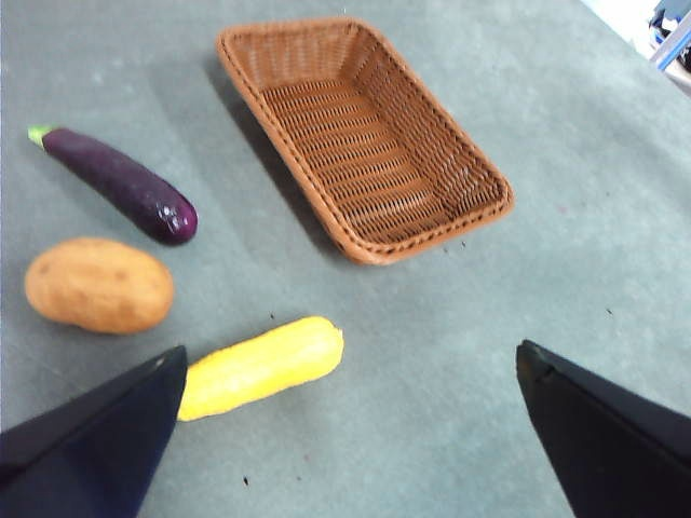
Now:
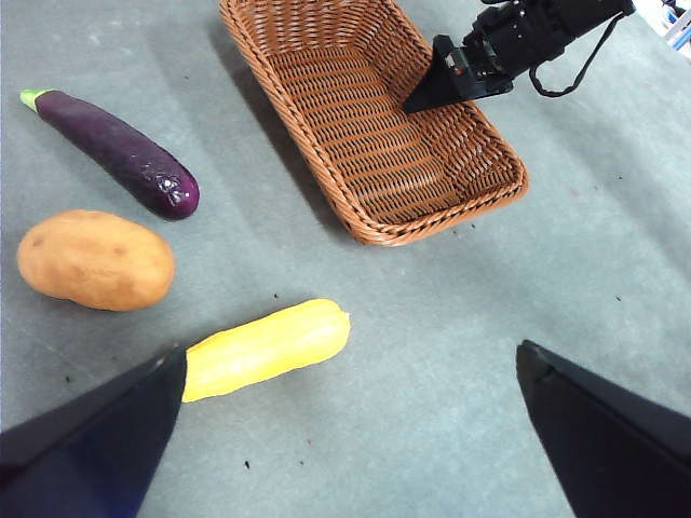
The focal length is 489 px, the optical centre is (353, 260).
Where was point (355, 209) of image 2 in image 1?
[346, 230]
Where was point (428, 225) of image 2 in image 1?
[416, 243]
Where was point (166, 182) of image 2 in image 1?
[166, 211]
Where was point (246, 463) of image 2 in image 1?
[245, 480]
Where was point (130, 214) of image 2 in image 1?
[131, 241]
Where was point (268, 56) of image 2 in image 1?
[262, 90]
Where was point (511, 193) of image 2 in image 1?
[496, 211]
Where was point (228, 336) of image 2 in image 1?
[226, 354]
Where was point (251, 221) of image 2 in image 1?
[247, 245]
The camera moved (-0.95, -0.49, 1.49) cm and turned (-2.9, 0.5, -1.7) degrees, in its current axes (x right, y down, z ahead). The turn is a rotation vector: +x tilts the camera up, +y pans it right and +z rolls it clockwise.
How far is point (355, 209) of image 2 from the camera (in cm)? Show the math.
In image 1: (346, 230)
Lens distortion: small
Corrected for the turn = (346, 230) rotated by (2.9, -0.5, 1.7) degrees = (343, 205)
Shift in x = 343 - 355 = -12 px
Pixels from centre = 343 - 353 = -10 px
Depth = (focal length * move right - pixels from centre * move ahead) / shift = (489 * (-0.95) - (-10) * 1.49) / (-12) = (-464.55 - (-14.9)) / (-12) = -449.65 / (-12) = 37.5 cm
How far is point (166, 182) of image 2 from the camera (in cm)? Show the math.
In image 1: (166, 211)
Lens distortion: small
Corrected for the turn = (166, 211) rotated by (2.9, -0.5, 1.7) degrees = (162, 180)
Shift in x = 162 - 166 = -4 px, too small to triangulate
Depth by eye ~ 36.6 cm
